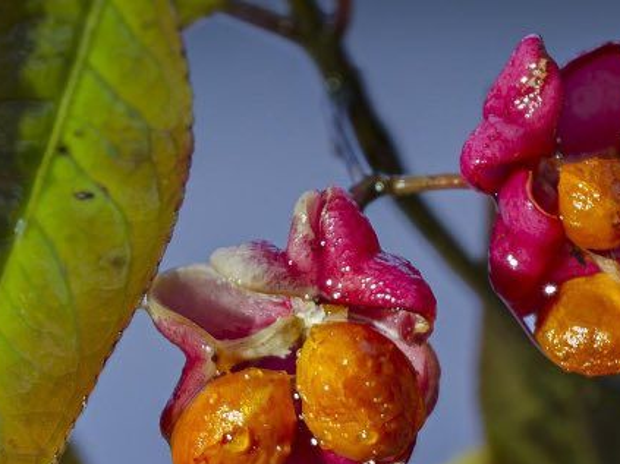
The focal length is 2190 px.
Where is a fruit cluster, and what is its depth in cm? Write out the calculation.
Pixel: (581, 204)
Endpoints: (537, 37), (604, 373)
Span in pixels = √((604 − 537)² + (373 − 37)²) = 343 px
Actual span ≈ 1.5 cm
Distance from the camera = focal length × actual span / span in pixels = 2190 × 1.5 / 343 = 9.6 cm
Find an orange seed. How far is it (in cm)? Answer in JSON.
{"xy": [610, 324], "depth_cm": 9.3}
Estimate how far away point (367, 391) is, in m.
0.092
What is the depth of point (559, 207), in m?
0.098
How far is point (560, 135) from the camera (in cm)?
10.1
